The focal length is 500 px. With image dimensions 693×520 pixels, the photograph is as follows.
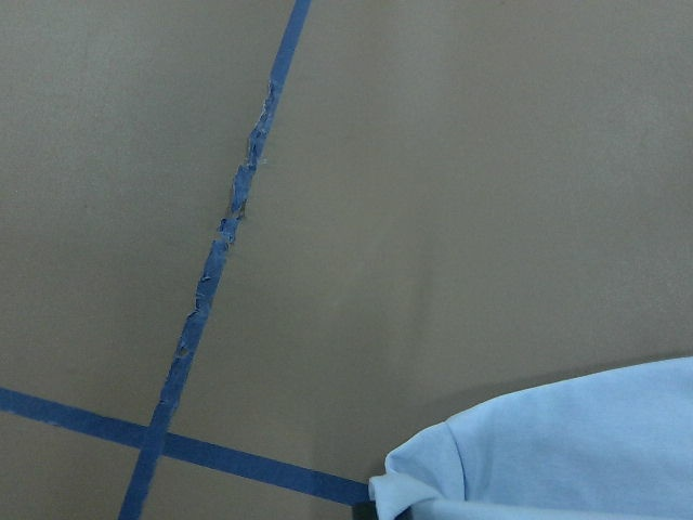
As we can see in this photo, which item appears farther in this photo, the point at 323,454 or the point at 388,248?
the point at 388,248

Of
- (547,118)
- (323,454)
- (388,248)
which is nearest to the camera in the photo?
(323,454)

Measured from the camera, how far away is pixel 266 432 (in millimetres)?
230

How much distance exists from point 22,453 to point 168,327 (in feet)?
0.282

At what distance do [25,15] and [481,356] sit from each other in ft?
1.140

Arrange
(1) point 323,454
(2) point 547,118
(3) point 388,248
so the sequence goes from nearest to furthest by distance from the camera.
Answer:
1. (1) point 323,454
2. (3) point 388,248
3. (2) point 547,118

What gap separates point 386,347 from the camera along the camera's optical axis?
0.787 feet

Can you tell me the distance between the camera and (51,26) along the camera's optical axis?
1.038 ft

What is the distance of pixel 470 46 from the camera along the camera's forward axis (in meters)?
0.294

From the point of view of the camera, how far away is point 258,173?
27.4 centimetres

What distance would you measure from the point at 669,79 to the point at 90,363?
0.343m

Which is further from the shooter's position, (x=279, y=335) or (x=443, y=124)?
(x=443, y=124)

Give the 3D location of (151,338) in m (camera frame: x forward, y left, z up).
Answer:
(0.247, 0.096, -0.037)

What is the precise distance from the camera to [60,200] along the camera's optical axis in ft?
0.903

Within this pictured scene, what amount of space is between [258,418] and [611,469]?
15.6 centimetres

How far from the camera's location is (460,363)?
0.774 ft

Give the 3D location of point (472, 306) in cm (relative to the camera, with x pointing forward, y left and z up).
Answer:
(24.4, -6.1, -2.1)

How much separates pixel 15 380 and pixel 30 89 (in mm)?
174

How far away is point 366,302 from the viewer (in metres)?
0.247

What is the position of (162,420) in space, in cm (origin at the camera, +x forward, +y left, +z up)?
(23.4, 8.6, -7.3)

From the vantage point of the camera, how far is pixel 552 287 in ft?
0.805

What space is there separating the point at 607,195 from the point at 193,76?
0.790 ft

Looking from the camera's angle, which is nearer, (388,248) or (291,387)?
(291,387)
